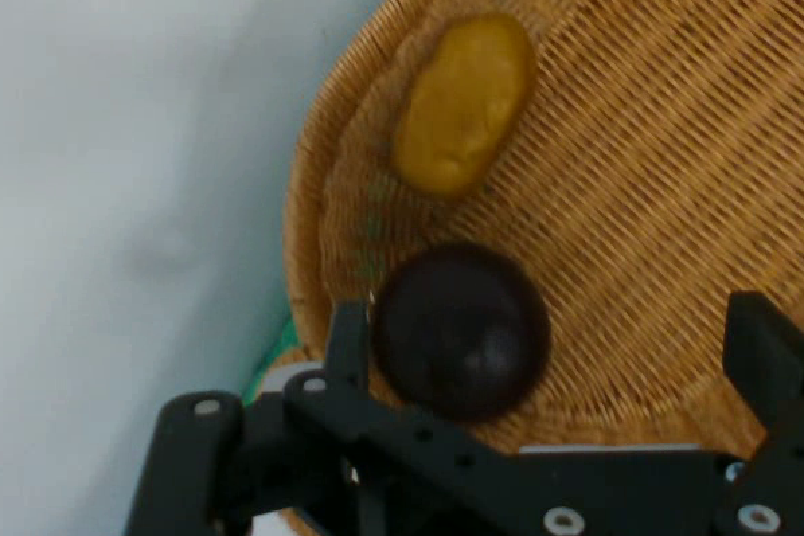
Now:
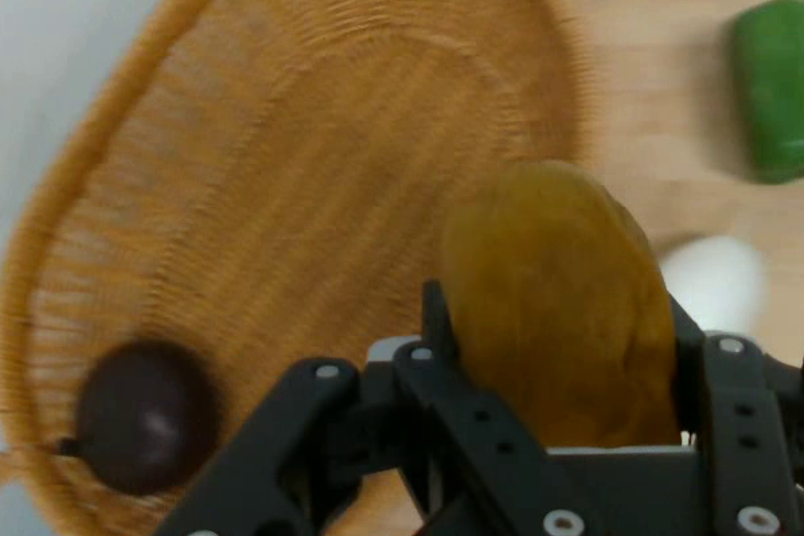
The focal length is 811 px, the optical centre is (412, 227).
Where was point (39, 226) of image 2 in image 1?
[349, 94]
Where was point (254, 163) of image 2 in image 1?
[575, 53]
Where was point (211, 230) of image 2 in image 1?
[516, 125]
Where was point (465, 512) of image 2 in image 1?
on the gripper
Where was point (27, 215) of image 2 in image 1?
[341, 79]
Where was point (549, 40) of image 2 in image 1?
out of view
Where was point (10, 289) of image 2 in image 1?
[311, 162]
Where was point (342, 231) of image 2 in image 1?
[686, 140]
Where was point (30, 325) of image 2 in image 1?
[322, 207]
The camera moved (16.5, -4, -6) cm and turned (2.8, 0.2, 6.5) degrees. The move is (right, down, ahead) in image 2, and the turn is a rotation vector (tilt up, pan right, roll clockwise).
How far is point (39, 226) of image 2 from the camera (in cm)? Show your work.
Same point in image 1: (349, 94)
Lens distortion: small
Without the rotation = (349, 94) rotated by (-2.8, -0.2, -6.5) degrees = (334, 142)
Parallax in x = 334 - 39 = 295 px
Pixels from centre = 334 - 412 = -78 px
Depth = (focal length * move right - pixels from centre * move ahead) / parallax = (811 * 16.5 - (-78) * (-6)) / 295 = (13381.5 - 468) / 295 = 12913.5 / 295 = 43.8 cm
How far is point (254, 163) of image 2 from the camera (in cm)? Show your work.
Same point in image 1: (575, 53)
Lens distortion: small
Without the rotation = (575, 53) rotated by (-2.8, -0.2, -6.5) degrees = (552, 77)
Parallax in x = 552 - 254 = 298 px
Pixels from centre = 552 - 412 = 140 px
Depth = (focal length * move right - pixels from centre * move ahead) / parallax = (811 * 16.5 - 140 * (-6)) / 298 = (13381.5 - (-840)) / 298 = 14221.5 / 298 = 47.7 cm
